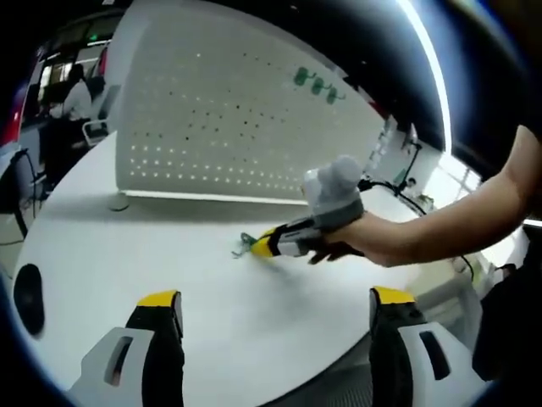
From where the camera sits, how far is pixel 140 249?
7.97 inches

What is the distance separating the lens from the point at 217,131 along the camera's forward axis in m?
0.304

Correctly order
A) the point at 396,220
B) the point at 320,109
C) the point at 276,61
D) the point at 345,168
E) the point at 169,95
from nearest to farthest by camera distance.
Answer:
the point at 345,168 → the point at 169,95 → the point at 276,61 → the point at 320,109 → the point at 396,220

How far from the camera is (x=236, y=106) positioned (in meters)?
0.291

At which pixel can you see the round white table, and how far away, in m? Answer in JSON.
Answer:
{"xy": [153, 254], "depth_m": 0.209}

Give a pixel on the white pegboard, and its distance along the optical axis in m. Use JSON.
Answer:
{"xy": [229, 119], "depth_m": 0.301}

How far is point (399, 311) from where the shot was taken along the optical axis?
0.065 m

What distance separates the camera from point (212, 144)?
1.035 ft

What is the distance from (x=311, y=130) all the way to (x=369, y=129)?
0.250 metres

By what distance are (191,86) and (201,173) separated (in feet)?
0.569

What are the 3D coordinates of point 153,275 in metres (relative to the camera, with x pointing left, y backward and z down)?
(0.155, -0.183, 0.088)

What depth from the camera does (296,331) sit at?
7.55 inches

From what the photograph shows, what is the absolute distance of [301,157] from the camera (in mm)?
435

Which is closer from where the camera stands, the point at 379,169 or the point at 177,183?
the point at 177,183

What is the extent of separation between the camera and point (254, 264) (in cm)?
27.4

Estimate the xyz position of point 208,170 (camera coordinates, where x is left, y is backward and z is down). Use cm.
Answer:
(13.2, -34.2, -7.6)

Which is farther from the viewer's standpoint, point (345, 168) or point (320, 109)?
point (320, 109)

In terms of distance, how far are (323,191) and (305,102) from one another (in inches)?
10.37

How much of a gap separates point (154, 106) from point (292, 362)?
0.420 m
